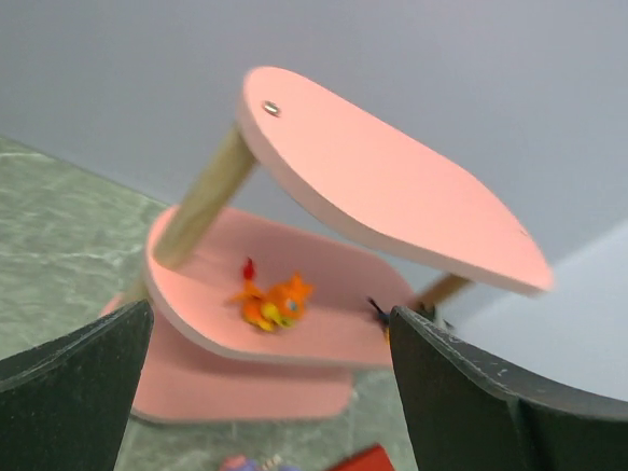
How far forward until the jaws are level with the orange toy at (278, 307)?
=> approximately 11 cm
